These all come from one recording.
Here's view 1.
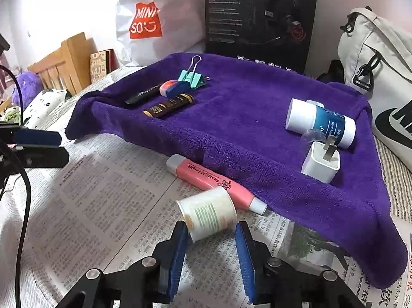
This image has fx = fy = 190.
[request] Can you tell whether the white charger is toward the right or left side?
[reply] Right.
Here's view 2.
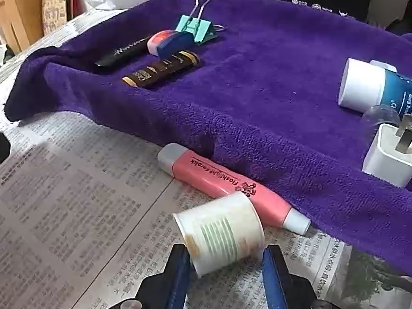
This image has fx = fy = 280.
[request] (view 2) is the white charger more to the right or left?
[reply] Right.
